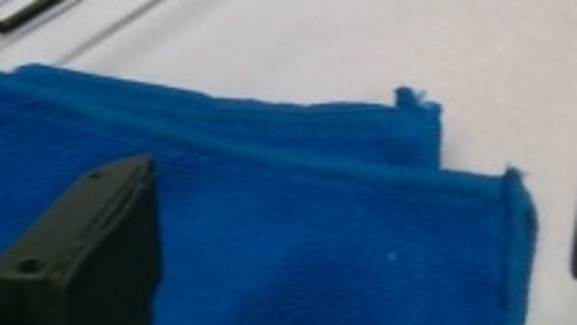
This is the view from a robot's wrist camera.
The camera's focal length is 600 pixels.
Judging from the image, how far is the spot at pixel x=441, y=299 from the spot at pixel x=419, y=69 (cm)? Leave out the unit. Answer: 8.2
Does the camera see the folded blue towel at x=247, y=293 at a greater distance than the spot at pixel x=80, y=307? Yes or no? Answer: Yes
How big is the depth gap between the spot at pixel x=477, y=17 and the spot at pixel x=441, y=299 (cm)? Leave out the unit. Answer: 6.0
